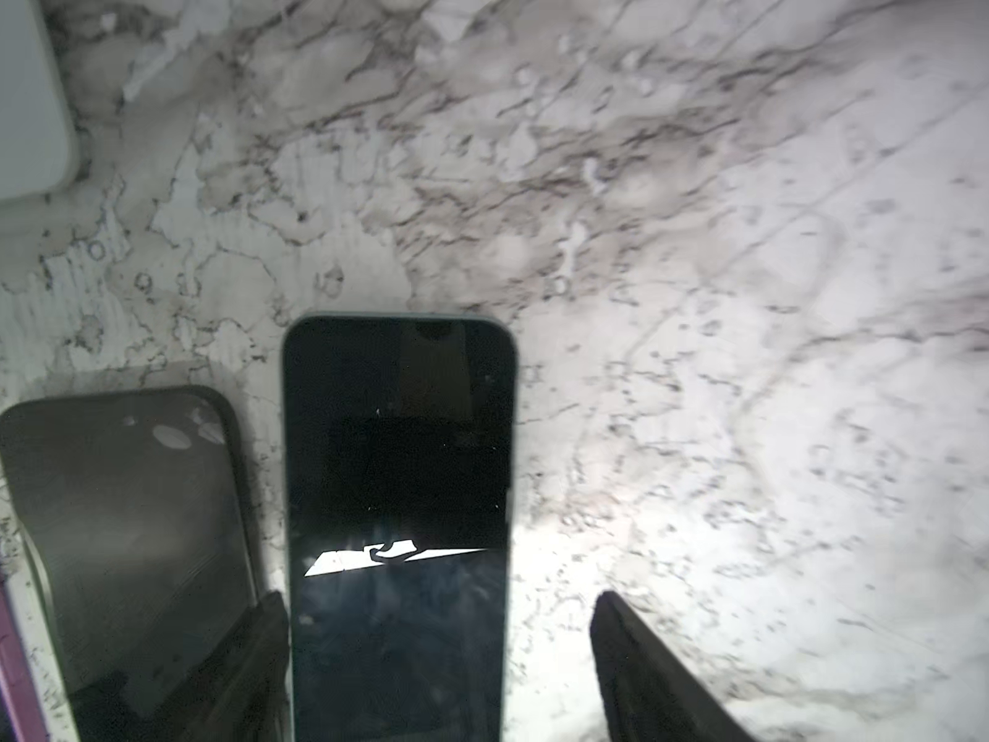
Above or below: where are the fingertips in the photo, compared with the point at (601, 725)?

The fingertips appear above the point at (601, 725) in the photo.

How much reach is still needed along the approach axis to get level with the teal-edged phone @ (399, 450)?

About 1.7 inches, forward only.

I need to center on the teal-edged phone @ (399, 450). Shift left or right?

Left for the teal-edged phone @ (399, 450).

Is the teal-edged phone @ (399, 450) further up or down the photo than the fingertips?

In the photo, the teal-edged phone @ (399, 450) appears further up.

